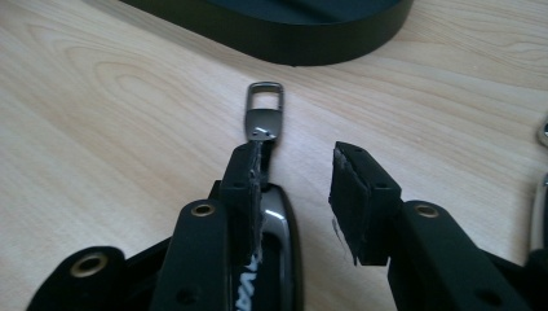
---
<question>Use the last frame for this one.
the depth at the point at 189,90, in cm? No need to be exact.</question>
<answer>17 centimetres</answer>
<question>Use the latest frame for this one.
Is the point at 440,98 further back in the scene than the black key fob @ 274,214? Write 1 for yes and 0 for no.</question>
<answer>1</answer>
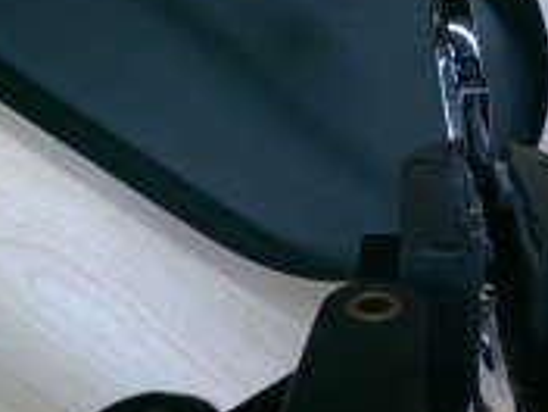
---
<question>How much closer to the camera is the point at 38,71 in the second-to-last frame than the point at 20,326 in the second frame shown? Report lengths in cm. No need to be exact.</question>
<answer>11 centimetres</answer>
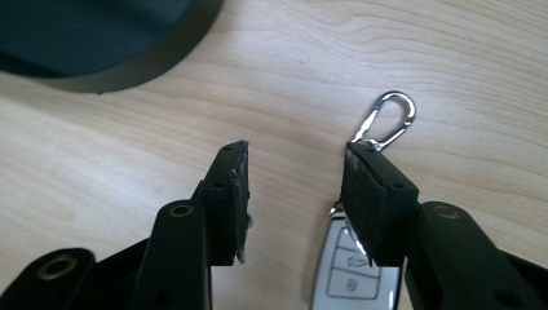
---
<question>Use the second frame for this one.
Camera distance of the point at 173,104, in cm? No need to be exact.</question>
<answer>29 centimetres</answer>
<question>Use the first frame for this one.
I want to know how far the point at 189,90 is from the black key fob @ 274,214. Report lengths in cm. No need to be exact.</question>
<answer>10 centimetres</answer>
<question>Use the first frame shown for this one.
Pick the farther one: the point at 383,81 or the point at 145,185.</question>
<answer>the point at 383,81</answer>
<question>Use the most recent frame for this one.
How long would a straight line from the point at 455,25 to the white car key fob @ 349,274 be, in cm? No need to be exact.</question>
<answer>14 centimetres</answer>
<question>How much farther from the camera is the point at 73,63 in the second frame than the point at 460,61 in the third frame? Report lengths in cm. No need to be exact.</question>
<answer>14 centimetres</answer>
